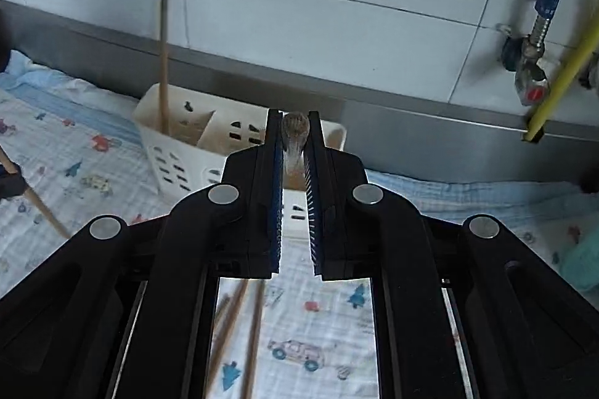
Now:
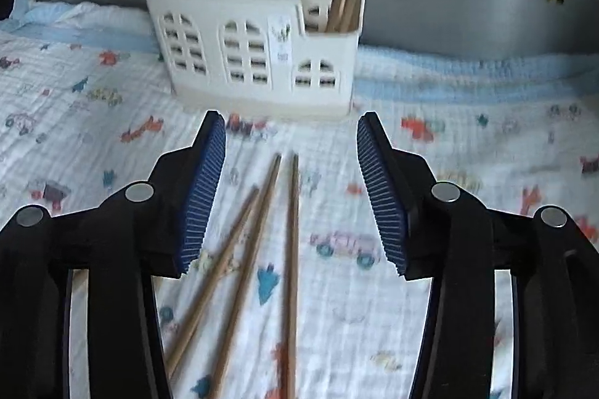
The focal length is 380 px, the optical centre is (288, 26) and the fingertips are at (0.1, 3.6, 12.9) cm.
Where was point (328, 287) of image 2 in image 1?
[278, 383]
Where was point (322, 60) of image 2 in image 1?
[295, 205]
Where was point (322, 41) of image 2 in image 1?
[296, 193]
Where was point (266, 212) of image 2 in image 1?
[235, 318]
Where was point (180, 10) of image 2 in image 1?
[169, 149]
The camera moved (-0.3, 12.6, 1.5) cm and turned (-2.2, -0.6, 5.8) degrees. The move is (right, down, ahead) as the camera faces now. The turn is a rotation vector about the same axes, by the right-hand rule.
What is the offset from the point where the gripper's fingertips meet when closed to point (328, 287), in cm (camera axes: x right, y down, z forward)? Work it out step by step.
In image 1: (278, 383)
Lens distortion: too large to triangulate
Depth by eye ≈ 22.9 cm
Right of the camera ≈ 3.0 cm
Down from the camera ≈ 19.0 cm
From the fingertips = (right, down, depth) − fingertips = (3.0, 19.0, 22.9) − (0.1, 3.6, 12.9) = (2.9, 15.4, 10.0) cm
Is that point where the fingertips would close? no
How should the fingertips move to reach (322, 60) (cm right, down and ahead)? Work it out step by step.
In image 1: (295, 205)
Lens distortion: too large to triangulate
Depth by eye ≈ 32.4 cm
Right of the camera = (x − centre x) × depth / focal length = (322 − 288) × 32.4 / 380 = 2.9 cm
Down from the camera = (y − centre y) × depth / focal length = (60 − 26) × 32.4 / 380 = 2.9 cm
From the fingertips = (right, down, depth) − fingertips = (2.9, 2.9, 32.4) − (0.1, 3.6, 12.9) = (2.8, -0.7, 19.5) cm
Is that point where the fingertips would close? no
